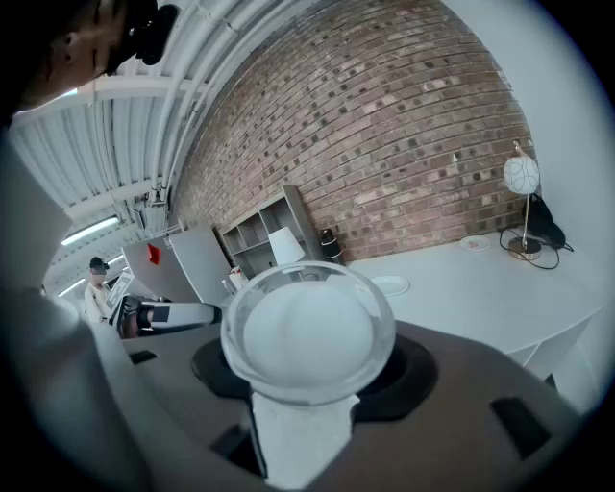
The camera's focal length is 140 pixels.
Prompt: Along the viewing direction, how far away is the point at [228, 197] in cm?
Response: 127.9

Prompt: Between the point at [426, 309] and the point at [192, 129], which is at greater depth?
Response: point at [192, 129]

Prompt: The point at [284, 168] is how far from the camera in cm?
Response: 86.9

